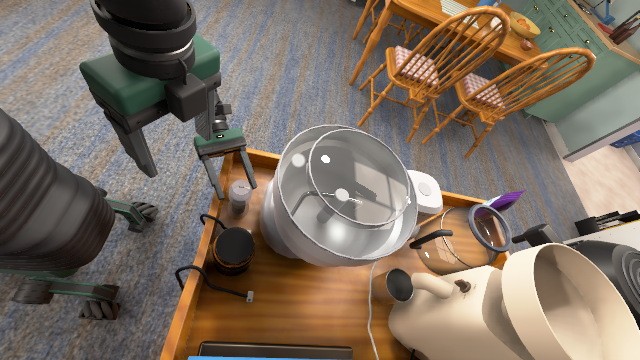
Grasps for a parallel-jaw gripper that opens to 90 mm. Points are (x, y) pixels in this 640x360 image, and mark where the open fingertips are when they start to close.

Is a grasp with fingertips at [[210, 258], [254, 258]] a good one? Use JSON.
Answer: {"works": true}

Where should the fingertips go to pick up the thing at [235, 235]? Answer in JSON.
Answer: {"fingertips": [[211, 248], [254, 252]]}

